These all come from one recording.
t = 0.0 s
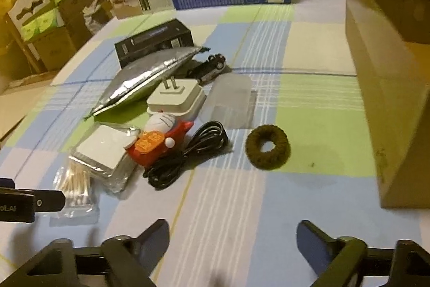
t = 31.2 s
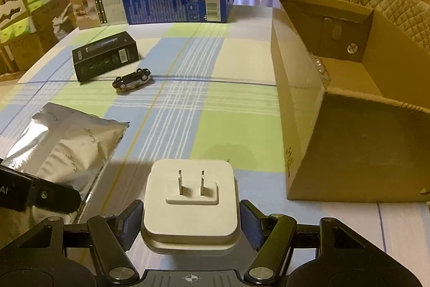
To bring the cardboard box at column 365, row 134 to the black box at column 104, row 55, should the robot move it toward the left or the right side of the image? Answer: left
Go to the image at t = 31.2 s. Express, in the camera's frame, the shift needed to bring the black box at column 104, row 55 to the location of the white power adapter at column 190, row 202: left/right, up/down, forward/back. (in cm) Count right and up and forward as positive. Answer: 16.3, -20.3, -28.2
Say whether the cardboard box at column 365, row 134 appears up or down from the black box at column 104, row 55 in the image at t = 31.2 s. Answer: down
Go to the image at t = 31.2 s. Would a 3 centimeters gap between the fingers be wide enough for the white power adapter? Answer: No.
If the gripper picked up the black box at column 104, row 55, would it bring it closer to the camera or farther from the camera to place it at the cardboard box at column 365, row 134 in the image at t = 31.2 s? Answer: closer
